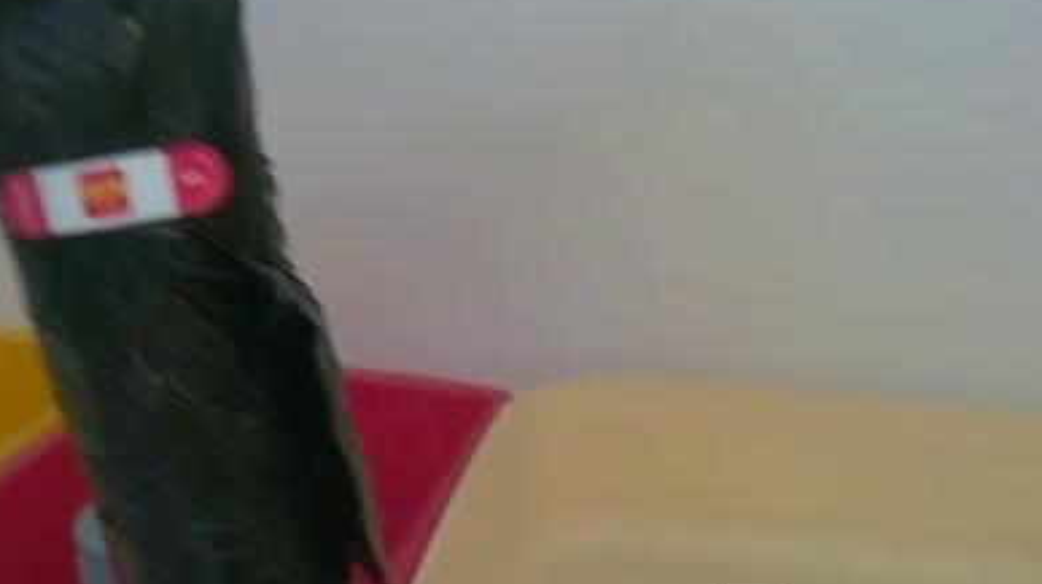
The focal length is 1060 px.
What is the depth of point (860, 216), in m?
0.427
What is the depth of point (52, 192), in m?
0.156
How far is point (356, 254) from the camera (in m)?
0.506
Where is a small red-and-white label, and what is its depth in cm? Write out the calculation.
Position in the image: (176, 181)
Edge pixels: (109, 158), (120, 227)
Size in pixels = √((120 − 109)² + (227 − 158)²) = 70 px
Actual size ≈ 1.0 cm
Distance from the camera = focal length × actual size ÷ size in pixels = 1060 × 1.0 ÷ 70 = 15.1 cm
